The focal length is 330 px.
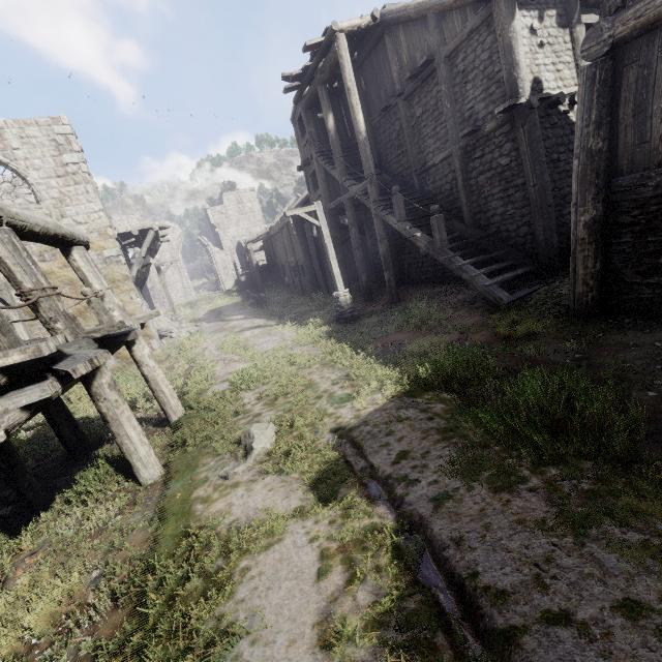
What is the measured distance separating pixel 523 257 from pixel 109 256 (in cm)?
1716

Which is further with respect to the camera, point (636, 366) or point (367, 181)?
point (367, 181)

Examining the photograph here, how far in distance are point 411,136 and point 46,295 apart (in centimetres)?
1345

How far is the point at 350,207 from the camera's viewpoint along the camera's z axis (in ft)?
50.4

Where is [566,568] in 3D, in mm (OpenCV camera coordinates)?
(1715, 1730, 2412)

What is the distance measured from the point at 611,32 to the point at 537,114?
155 inches

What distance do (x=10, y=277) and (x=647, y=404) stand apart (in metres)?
8.79

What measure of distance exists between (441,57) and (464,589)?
14153 mm

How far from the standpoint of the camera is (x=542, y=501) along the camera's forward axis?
2.99 metres

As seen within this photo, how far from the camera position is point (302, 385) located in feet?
25.5

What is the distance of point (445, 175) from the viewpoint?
40.7 ft

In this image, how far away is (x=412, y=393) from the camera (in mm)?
5844

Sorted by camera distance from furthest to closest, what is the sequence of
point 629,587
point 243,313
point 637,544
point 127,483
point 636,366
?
point 243,313 → point 127,483 → point 636,366 → point 637,544 → point 629,587

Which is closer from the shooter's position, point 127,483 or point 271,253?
point 127,483

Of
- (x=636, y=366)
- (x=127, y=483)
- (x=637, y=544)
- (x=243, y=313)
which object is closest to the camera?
(x=637, y=544)

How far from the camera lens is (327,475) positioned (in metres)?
4.19

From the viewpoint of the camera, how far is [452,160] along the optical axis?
11883 millimetres

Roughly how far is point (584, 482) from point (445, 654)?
1997 millimetres

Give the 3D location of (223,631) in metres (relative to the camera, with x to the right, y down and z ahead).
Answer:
(-0.87, 2.44, 2.69)

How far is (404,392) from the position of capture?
19.5 ft

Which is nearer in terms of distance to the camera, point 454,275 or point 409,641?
point 409,641

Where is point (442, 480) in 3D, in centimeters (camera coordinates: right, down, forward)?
(122, 163, 362)

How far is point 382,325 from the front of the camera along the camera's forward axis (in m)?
11.3
